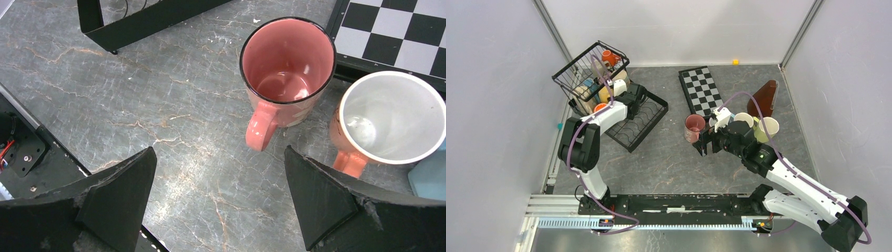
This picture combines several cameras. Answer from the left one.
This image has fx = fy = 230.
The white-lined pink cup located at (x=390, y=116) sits 21.1 centimetres from the gripper's fingertips.
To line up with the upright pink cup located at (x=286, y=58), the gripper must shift right.
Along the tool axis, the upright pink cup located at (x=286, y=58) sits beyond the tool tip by 15.8 centimetres.
